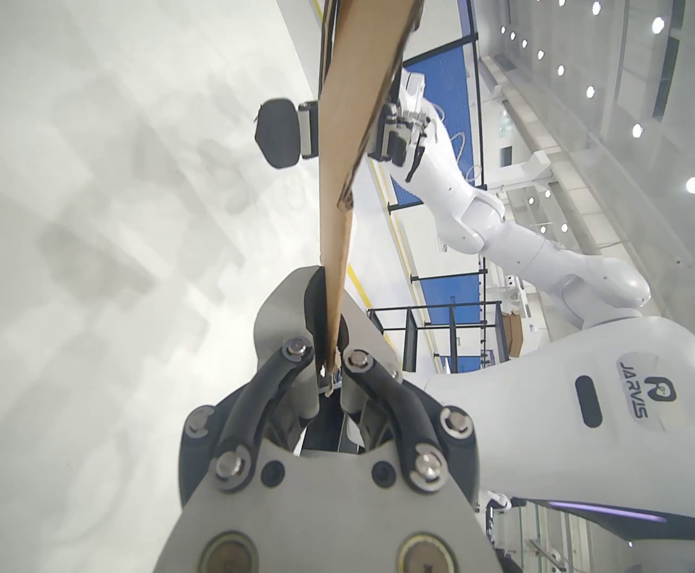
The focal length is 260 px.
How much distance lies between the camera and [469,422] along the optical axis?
0.071 meters

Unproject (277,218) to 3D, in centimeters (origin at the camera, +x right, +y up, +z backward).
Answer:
(-8.5, 11.1, -40.0)

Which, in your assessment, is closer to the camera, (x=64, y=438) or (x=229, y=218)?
(x=64, y=438)

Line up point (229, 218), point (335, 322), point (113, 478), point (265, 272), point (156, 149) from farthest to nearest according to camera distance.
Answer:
point (265, 272)
point (229, 218)
point (156, 149)
point (113, 478)
point (335, 322)

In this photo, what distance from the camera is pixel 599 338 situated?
359mm

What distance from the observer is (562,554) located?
125.37 inches

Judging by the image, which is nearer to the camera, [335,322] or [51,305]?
[335,322]

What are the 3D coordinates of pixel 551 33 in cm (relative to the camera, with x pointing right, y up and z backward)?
(411.0, 481.7, -424.8)

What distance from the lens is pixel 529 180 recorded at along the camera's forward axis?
4.969 metres

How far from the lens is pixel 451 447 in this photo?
6.5 centimetres

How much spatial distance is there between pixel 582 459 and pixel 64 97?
638 millimetres

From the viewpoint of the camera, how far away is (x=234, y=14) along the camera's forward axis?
1.083 feet

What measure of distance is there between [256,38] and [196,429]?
52.4 centimetres

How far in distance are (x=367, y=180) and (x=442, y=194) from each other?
8.795 feet

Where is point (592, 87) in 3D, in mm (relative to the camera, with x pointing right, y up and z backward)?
(4333, 3382, -3819)

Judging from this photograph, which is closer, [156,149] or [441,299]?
[156,149]

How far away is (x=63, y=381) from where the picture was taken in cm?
16.2

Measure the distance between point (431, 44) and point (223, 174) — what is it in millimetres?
2817

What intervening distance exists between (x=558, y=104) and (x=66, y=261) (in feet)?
24.079

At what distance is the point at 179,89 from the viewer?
0.258 meters

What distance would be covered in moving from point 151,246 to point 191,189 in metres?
0.079

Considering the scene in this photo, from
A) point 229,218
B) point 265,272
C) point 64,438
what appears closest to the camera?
point 64,438

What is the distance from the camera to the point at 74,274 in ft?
0.571
